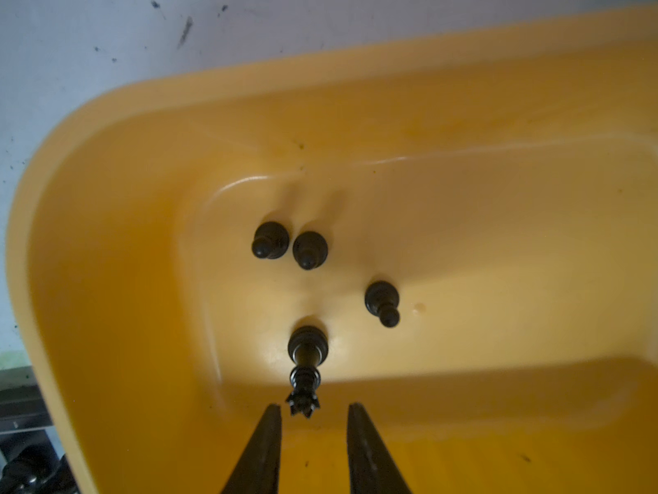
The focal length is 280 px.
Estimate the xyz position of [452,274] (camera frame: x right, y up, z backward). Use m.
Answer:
(0.056, -0.012, -0.130)

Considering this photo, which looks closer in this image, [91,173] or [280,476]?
[91,173]

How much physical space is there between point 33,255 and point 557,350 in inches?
8.02

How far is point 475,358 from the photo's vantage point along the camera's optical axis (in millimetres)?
139

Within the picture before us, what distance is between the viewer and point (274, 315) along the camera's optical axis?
0.133m

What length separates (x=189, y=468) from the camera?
0.368ft

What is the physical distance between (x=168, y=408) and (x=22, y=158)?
0.415 feet

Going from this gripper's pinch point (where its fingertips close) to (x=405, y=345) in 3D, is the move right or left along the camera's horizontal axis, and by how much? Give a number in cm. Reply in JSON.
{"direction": "right", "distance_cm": 4.4}

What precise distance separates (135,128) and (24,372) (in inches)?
7.00

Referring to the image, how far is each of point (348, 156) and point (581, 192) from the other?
99mm

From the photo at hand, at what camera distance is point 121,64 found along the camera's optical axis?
0.376ft

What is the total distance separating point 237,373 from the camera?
0.457ft

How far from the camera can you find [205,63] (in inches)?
4.52

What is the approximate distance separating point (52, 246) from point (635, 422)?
241 mm

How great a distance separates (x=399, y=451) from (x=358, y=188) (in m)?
0.125

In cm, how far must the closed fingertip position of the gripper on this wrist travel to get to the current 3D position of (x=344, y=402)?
5.9

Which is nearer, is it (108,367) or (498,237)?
(108,367)

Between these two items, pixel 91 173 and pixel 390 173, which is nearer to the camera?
pixel 91 173

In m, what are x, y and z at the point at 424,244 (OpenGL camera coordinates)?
(0.042, 0.000, -0.127)

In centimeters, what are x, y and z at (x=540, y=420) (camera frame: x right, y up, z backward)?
(10.9, -8.4, -14.5)

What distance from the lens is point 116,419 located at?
0.282ft

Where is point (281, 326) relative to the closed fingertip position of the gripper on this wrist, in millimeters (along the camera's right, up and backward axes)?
(-18, 18, -43)

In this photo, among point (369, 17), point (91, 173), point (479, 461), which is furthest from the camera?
point (479, 461)

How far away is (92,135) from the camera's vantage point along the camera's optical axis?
0.058 meters

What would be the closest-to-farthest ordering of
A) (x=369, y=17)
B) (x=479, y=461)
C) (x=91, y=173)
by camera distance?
(x=91, y=173) → (x=369, y=17) → (x=479, y=461)

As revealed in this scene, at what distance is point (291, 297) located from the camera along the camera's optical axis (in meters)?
0.131

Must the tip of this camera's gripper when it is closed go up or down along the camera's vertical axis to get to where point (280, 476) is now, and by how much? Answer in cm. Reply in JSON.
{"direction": "down", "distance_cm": 5.2}
